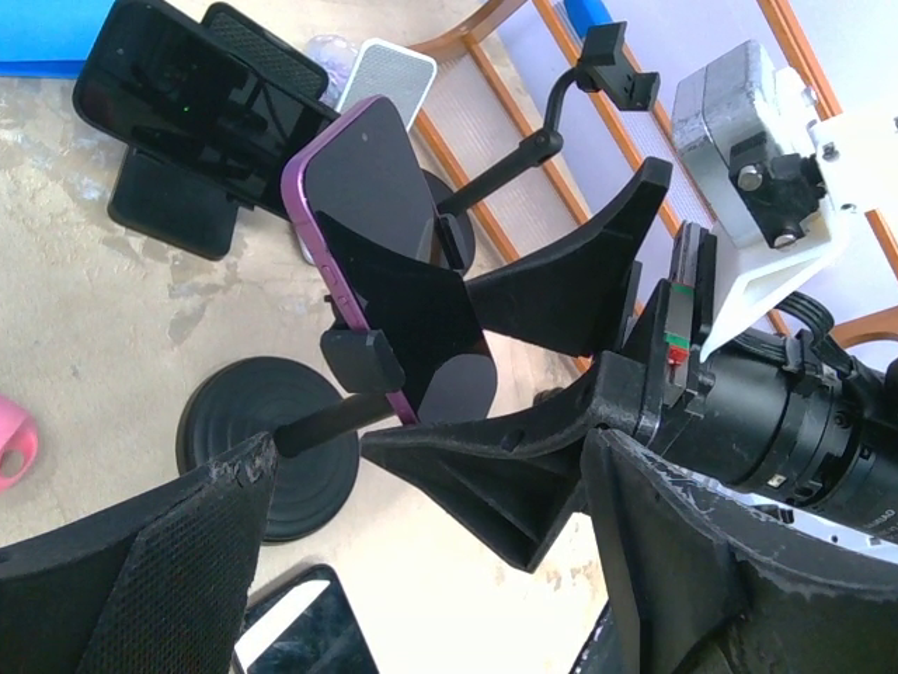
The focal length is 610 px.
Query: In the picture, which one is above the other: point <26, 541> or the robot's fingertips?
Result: The robot's fingertips appear above point <26, 541> in the picture.
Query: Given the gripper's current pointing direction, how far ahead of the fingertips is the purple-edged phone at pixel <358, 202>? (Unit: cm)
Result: The purple-edged phone at pixel <358, 202>: 8.2 cm.
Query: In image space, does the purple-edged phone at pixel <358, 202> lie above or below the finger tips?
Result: In the picture, the purple-edged phone at pixel <358, 202> is above the finger tips.
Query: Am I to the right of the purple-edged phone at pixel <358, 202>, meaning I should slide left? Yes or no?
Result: Yes
